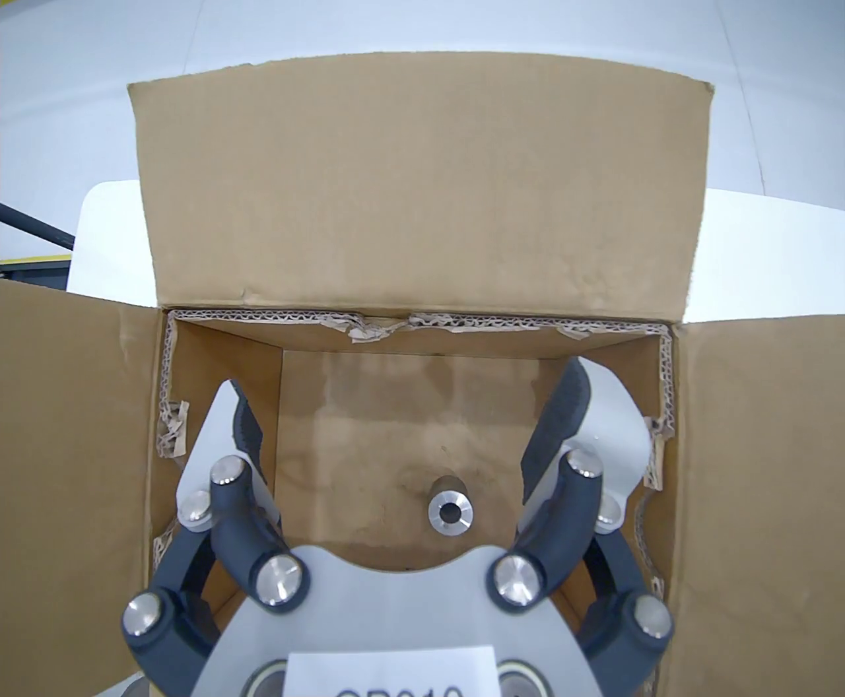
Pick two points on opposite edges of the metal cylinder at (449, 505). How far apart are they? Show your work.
True size ≈ 3.8 cm
Edge pixels: (428, 505), (471, 505)
Size in the image = 471 - 428 = 43 px
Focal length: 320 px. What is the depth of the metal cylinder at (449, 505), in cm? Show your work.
Depth = focal length * true size / size in the image = 320 * 3.8 / 43 = 28.3 cm
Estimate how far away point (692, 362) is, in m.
0.17
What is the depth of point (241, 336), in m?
0.27
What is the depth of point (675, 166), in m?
0.15
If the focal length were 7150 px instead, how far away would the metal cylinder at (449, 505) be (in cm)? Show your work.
Depth = focal length * true size / size in the image = 7150 * 3.8 / 43 = 631.9 cm
